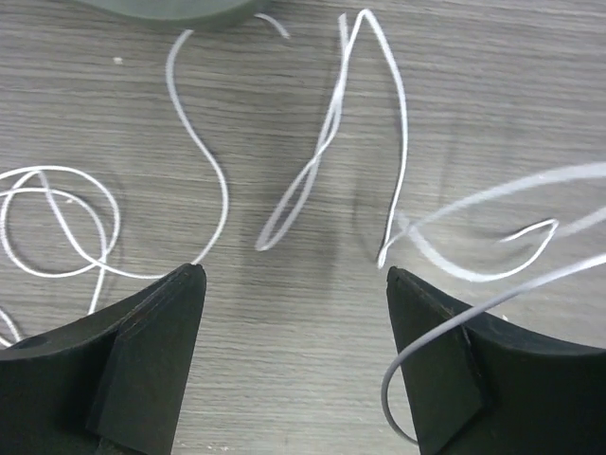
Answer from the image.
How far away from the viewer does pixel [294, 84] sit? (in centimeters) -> Approx. 18.1 centimeters.
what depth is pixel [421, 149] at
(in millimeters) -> Approx. 187 millimeters.
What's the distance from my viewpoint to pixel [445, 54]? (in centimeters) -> Approx. 18.1 centimeters.
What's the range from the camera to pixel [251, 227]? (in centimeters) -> Approx. 19.1 centimeters.
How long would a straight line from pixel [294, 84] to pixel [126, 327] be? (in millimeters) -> Approx. 138 millimeters.
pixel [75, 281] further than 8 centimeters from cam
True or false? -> True.
